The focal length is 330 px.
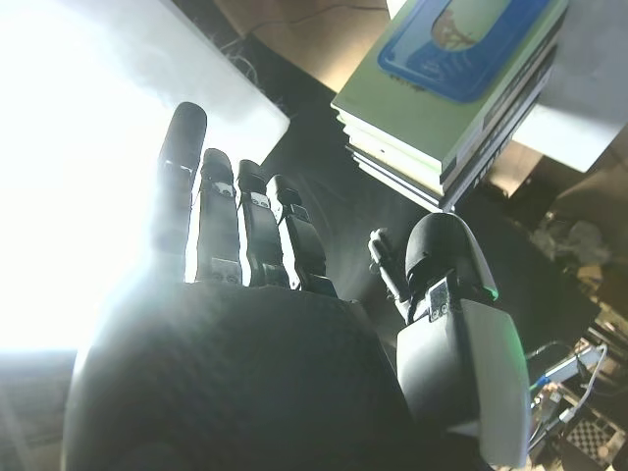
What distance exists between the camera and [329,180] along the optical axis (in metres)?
1.08

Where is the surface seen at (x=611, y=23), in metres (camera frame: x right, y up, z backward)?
(0.366, 0.300, -0.391)

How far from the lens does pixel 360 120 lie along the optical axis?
1.327ft

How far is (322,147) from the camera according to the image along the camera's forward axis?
107.1 centimetres

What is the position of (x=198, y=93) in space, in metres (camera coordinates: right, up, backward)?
(-0.290, 0.383, -0.744)

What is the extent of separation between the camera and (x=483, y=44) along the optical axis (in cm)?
38.8

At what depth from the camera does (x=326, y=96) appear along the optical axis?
1.06m

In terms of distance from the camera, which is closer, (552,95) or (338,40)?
(552,95)

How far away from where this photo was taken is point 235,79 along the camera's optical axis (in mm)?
773

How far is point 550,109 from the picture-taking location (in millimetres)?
610

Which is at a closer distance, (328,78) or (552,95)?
(552,95)

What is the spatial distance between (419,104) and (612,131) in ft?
1.39

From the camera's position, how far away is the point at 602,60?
17.45 inches

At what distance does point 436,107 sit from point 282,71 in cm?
80.1

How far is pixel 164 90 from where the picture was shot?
68.7 cm

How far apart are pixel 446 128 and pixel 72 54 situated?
63.2 cm

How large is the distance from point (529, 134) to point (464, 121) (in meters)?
0.49

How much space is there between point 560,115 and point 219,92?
2.406ft

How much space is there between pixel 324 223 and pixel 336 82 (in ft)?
1.44

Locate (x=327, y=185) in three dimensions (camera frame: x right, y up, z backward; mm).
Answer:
(11, 241, -1074)
